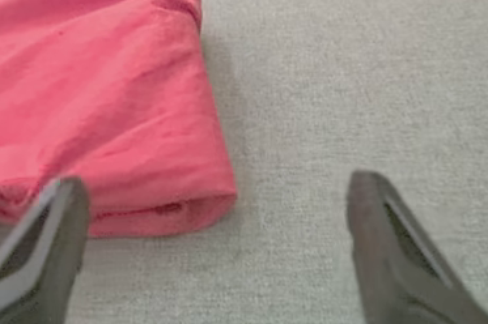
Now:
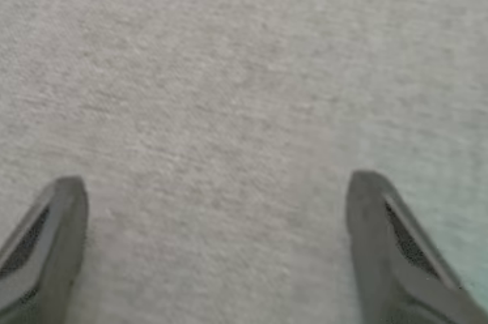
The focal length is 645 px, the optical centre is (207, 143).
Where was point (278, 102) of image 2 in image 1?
hidden
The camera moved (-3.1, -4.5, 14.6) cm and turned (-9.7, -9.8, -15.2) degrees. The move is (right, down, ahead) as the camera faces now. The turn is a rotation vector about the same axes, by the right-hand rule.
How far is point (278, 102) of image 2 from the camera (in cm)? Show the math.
Same point in image 1: hidden, so can't triangulate
Estimated depth ≈ 12.6 cm
